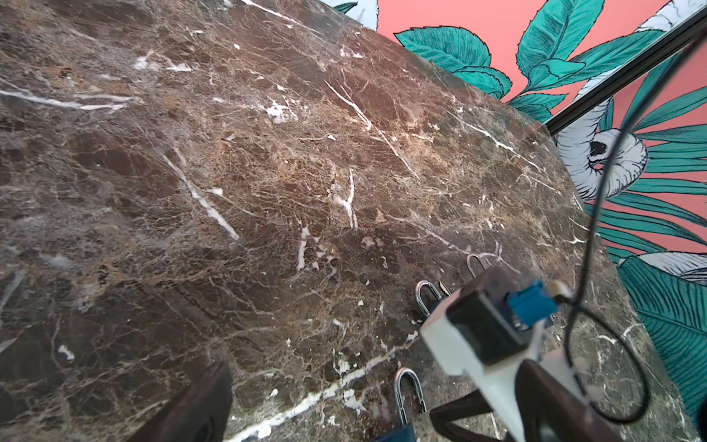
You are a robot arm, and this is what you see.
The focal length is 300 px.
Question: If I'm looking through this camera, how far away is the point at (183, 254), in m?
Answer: 0.221 metres

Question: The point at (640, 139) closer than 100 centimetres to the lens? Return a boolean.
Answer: true

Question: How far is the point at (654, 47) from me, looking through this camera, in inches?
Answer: 24.2 inches

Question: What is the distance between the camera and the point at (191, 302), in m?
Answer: 0.212 metres

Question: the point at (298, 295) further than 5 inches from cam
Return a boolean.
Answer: true

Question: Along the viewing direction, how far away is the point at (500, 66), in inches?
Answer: 25.1 inches

